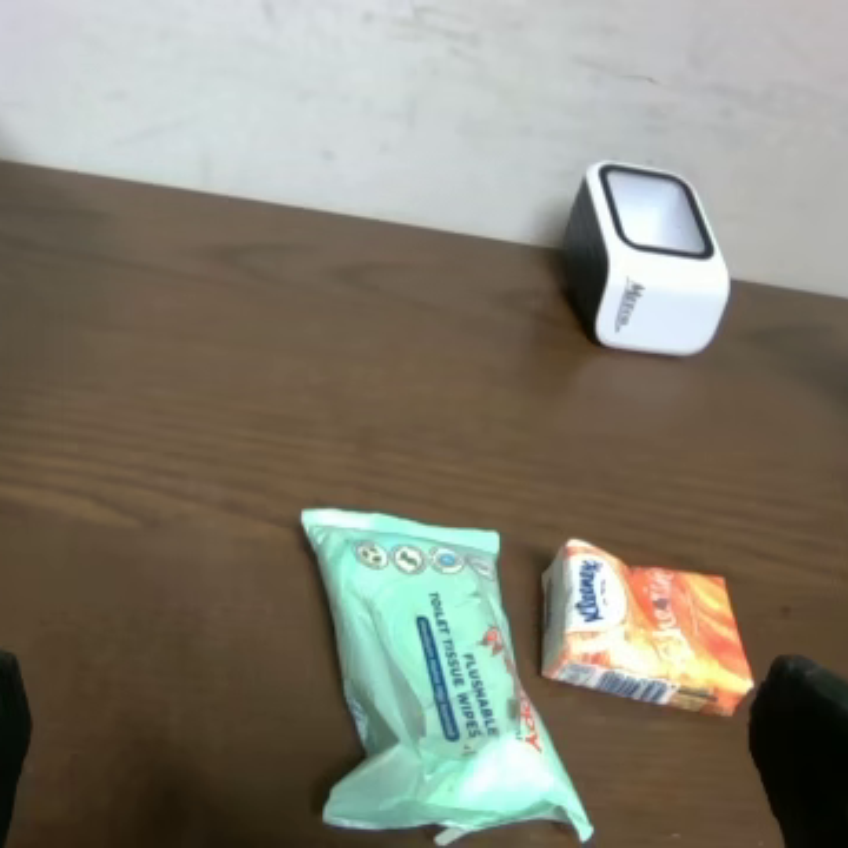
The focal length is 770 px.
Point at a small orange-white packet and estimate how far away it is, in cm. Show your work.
Pixel: (639, 634)
Endpoints: (546, 604), (742, 653)
Size in pixels = sqrt((742 - 546)^2 + (653 - 604)^2) = 202 px
Physical size ≈ 7.5 cm
Distance from the camera = focal length * physical size / size in pixels = 770 * 7.5 / 202 = 28.6 cm
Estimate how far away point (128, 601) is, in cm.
28.4
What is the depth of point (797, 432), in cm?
47.2
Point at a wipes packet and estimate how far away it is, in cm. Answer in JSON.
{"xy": [460, 769], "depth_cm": 23.0}
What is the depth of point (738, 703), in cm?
30.0
